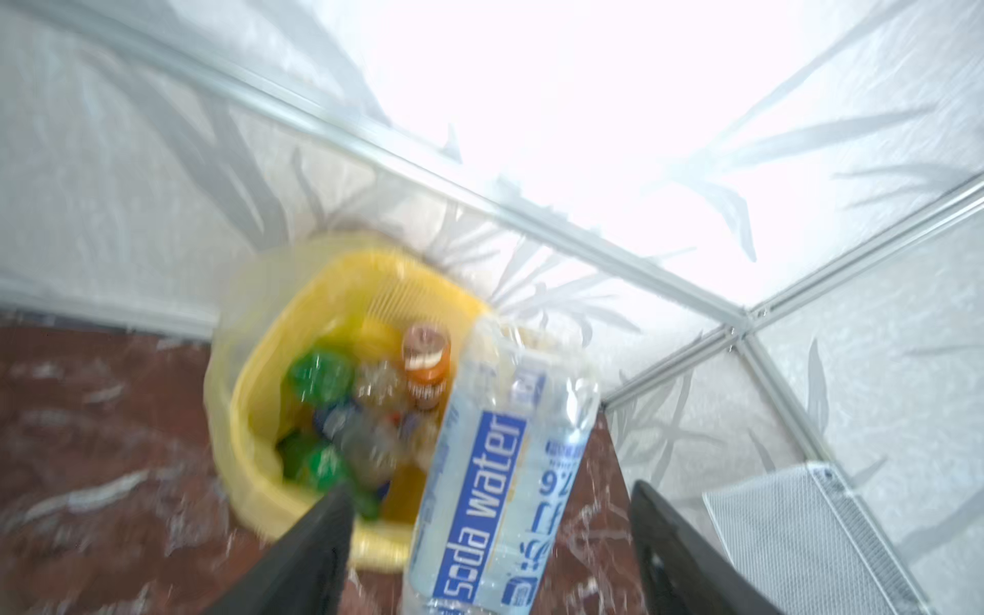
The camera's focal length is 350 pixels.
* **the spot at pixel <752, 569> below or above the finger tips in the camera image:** below
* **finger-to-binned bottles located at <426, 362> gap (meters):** 0.323
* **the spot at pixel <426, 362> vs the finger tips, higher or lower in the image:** higher
